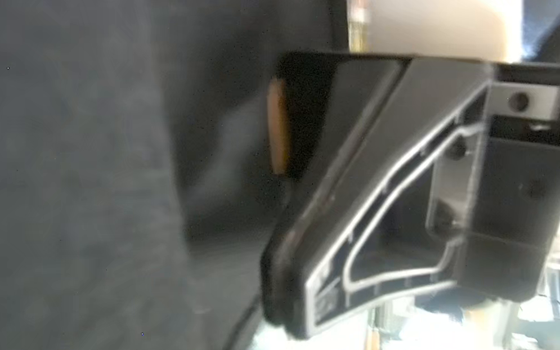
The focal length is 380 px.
1. Would you say point (381,59) is behind point (315,166), depth-wise, from the camera's view? Yes or no?
Yes
2. Camera-to-point (373,151) range? Tell me briefly.
The distance between the lens and point (373,151) is 80 millimetres.
3. I need to know if point (555,156) is closer than 59 millimetres to the camera. Yes or no?
No
4. Is point (551,207) or is point (386,147) the farther one from the camera? Tell me briefly.
Depth comparison of point (551,207) and point (386,147): the farther is point (551,207).
5. Taking depth into account, what's the distance between point (318,85) and point (381,59)? Tell me briefly.
Straight-line distance, point (318,85) to point (381,59): 20 millimetres.
